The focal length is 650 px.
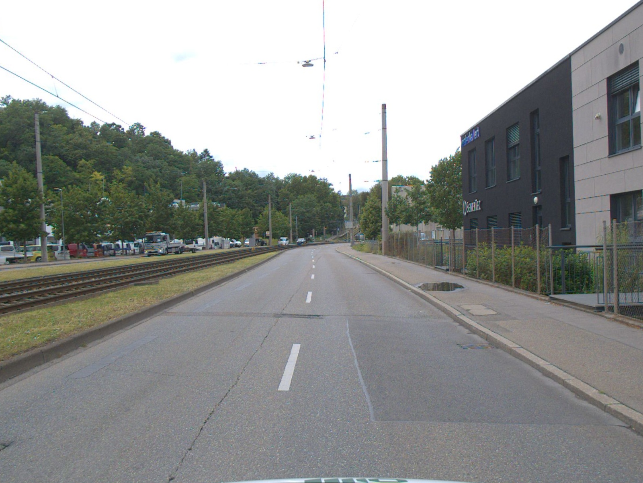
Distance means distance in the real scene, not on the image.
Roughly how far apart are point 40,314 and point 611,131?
1673 cm

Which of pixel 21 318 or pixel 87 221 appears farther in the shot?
pixel 87 221

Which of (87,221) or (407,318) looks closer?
(407,318)

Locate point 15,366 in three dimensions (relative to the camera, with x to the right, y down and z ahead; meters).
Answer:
(-3.39, 1.31, 7.19)

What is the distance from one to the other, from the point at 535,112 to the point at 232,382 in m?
23.4

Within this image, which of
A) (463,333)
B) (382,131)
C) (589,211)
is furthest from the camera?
(382,131)

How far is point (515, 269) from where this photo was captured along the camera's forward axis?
21144 millimetres

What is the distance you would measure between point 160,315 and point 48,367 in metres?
5.18

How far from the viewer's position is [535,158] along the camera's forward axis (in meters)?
27.3

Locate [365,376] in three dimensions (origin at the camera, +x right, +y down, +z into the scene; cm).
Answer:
(50, 147, 744)

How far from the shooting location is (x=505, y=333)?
1030 cm

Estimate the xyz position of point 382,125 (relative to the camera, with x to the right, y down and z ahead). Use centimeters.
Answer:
(531, -959, 5630)

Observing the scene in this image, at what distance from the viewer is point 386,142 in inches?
2218

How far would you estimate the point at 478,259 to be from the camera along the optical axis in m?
21.3

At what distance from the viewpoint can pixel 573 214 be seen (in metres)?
22.9

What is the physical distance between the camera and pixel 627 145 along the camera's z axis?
777 inches

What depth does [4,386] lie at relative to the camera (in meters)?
6.75

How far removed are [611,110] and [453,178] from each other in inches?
1433

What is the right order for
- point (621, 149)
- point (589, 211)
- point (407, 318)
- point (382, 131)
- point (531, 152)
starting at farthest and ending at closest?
point (382, 131), point (531, 152), point (589, 211), point (621, 149), point (407, 318)

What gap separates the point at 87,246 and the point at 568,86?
2303 inches

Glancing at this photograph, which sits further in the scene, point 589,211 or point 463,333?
point 589,211

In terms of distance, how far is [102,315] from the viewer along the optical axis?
39.2 ft

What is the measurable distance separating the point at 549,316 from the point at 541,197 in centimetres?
1542
